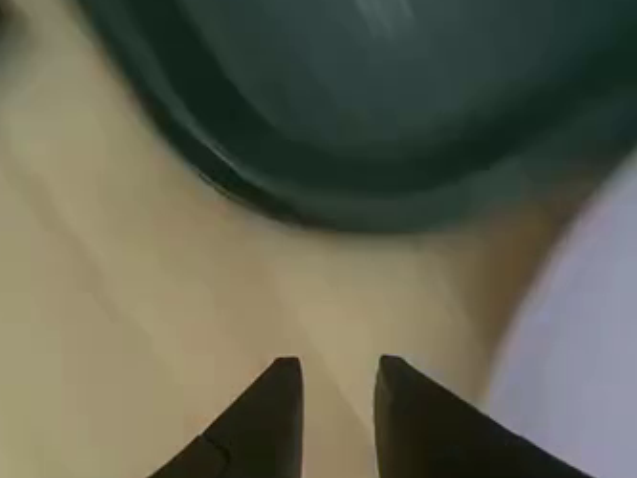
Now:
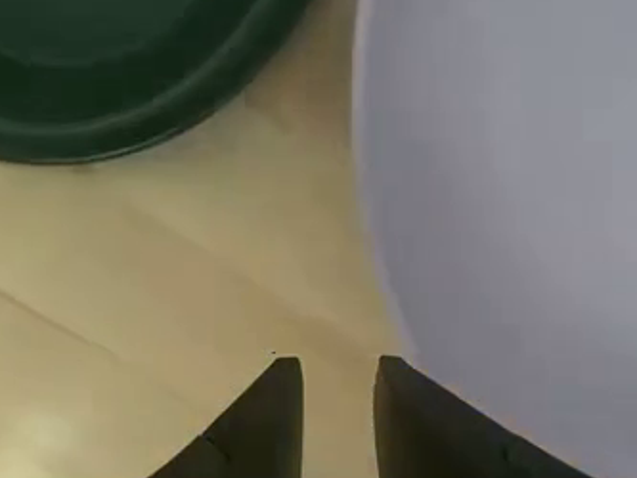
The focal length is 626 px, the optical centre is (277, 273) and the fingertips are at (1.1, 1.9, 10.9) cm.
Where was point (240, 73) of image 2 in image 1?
[437, 219]
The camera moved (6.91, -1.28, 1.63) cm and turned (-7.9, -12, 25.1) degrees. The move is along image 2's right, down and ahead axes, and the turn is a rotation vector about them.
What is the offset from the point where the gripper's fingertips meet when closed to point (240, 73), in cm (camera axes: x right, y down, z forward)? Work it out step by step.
In image 1: (437, 219)
Lens distortion: small
With the camera's turn undone = (437, 219) rotated by (7.9, 12, -25.1) degrees = (526, 25)
Parallax in x = 526 - 240 = 286 px
Pixels from centre = 526 - 277 = 249 px
Depth = (focal length * move right - pixels from centre * move ahead) / parallax = (626 * 6.91 - 249 * 1.63) / 286 = (4325.66 - 405.87) / 286 = 3919.79 / 286 = 13.7 cm
Right of the camera = (x - centre x) * depth / focal length = (240 - 277) * 13.7 / 626 = -0.8 cm
Down from the camera = (y - centre y) * depth / focal length = (73 - 273) * 13.7 / 626 = -4.4 cm
Offset = (right, down, depth) - fingertips = (-0.8, -4.4, 13.7) - (1.1, 1.9, 10.9) = (-1.9, -6.3, 2.8) cm
Between the fingers? no
